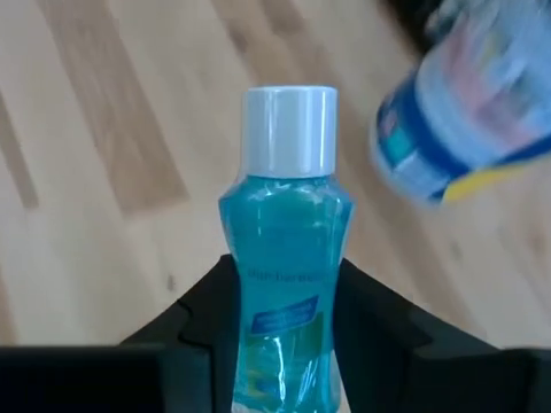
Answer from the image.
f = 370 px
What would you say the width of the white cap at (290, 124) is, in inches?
I'd say 0.9 in.
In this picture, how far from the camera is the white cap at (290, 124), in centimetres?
That's 8.6 cm.
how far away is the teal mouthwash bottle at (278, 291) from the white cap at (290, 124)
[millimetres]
Approximately 40 mm.
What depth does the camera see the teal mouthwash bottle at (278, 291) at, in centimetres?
Maybe 8.9 cm.
